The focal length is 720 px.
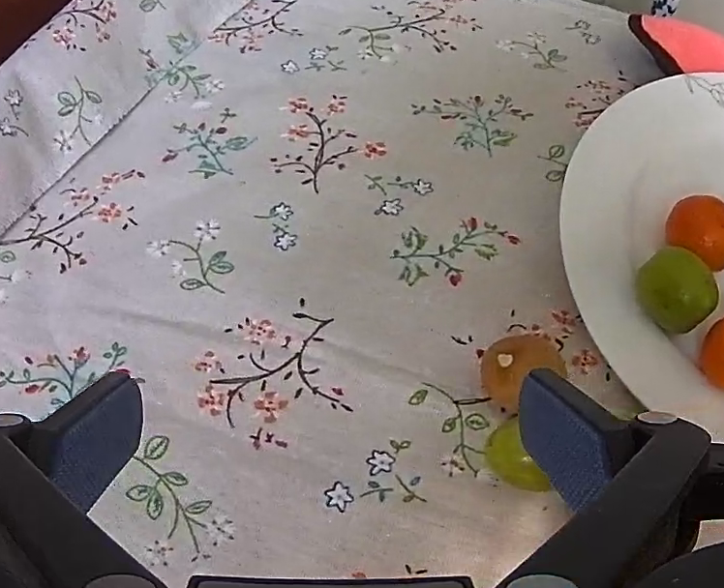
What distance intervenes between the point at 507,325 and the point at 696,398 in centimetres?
7.9

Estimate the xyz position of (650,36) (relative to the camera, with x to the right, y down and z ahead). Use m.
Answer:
(0.153, -0.131, 0.341)

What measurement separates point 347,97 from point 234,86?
0.058m

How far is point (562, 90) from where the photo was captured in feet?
1.178

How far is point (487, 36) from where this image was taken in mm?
387

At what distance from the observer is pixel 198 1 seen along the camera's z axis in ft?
1.227

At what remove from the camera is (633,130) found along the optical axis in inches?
12.34

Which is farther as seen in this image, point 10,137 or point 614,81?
point 614,81

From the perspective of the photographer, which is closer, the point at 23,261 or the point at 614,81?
the point at 23,261

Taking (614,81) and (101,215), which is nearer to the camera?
(101,215)

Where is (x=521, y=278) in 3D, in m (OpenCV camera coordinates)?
(0.065, -0.006, 0.290)

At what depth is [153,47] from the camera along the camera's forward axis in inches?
13.92

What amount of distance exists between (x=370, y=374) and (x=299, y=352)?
0.089 ft

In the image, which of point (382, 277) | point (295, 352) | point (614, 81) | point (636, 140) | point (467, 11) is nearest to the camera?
point (295, 352)

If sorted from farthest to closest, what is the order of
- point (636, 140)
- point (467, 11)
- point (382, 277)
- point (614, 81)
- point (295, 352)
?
point (467, 11)
point (614, 81)
point (636, 140)
point (382, 277)
point (295, 352)

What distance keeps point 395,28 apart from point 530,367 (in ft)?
0.737

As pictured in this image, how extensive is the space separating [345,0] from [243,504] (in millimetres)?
295

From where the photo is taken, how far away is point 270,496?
0.237 metres

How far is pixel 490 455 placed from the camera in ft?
0.766

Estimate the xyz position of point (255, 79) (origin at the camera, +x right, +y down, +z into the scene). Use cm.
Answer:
(-5.4, -10.9, 35.5)

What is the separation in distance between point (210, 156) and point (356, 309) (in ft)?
0.346

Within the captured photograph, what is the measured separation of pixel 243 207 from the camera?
11.92 inches

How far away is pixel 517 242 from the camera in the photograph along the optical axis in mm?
301
